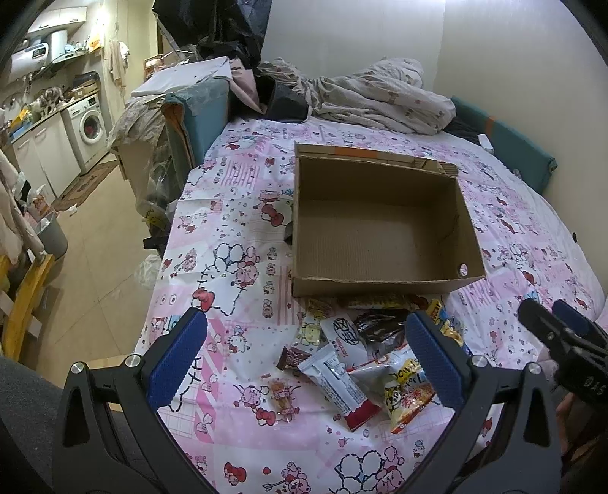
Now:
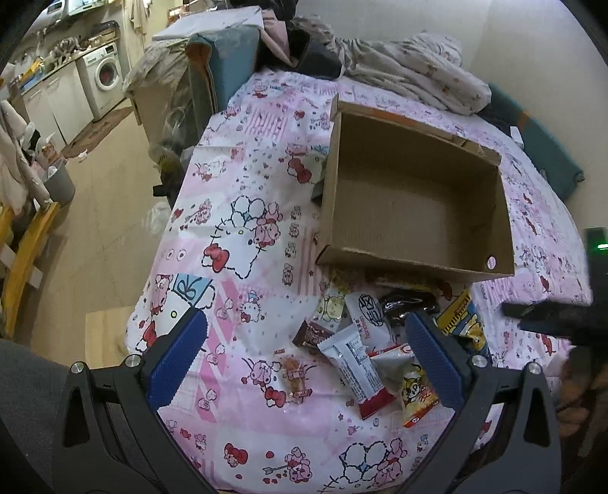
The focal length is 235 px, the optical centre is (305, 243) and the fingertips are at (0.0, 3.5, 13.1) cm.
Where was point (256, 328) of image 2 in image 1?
[243, 357]
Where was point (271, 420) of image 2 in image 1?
[264, 437]
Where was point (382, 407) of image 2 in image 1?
[369, 418]
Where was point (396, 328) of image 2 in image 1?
[372, 344]
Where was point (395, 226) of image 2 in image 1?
[362, 253]
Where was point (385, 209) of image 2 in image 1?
[351, 238]
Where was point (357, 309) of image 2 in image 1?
[332, 332]
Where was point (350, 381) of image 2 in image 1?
[332, 396]
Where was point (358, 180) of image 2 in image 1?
[322, 216]
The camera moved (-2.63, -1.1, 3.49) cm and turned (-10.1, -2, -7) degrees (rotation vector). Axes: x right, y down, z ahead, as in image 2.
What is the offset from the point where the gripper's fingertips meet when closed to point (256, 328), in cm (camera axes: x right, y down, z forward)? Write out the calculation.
Same point in image 1: (243, 357)
Lens distortion: too large to triangulate
Depth ≈ 24.7 cm
Right of the camera ≈ -5.5 cm
Down from the camera ≈ 9.5 cm
Offset = (right, down, depth) − fingertips = (-5.5, 9.5, 24.7) − (0.0, 3.5, 13.1) = (-5.5, 6.0, 11.6) cm
Between the fingers? no
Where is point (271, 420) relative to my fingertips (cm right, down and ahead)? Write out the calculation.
Same point in image 1: (264, 437)
Lens distortion: too large to triangulate
Depth ≈ 18.7 cm
Right of the camera ≈ -3.4 cm
Down from the camera ≈ 18.0 cm
Offset = (right, down, depth) − fingertips = (-3.4, 18.0, 18.7) − (0.0, 3.5, 13.1) = (-3.4, 14.5, 5.6) cm
Between the fingers? no
